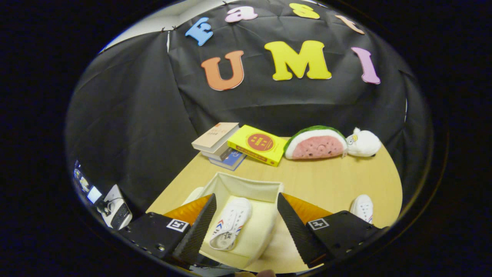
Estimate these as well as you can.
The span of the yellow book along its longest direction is twenty-five centimetres.
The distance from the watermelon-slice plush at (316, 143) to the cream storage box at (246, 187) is thirty-four centimetres.
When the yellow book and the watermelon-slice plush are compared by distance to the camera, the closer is the watermelon-slice plush.
